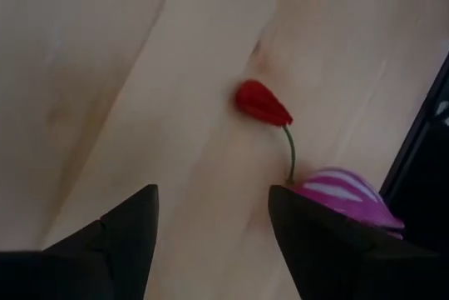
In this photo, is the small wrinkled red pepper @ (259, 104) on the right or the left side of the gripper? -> right
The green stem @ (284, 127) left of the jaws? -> no
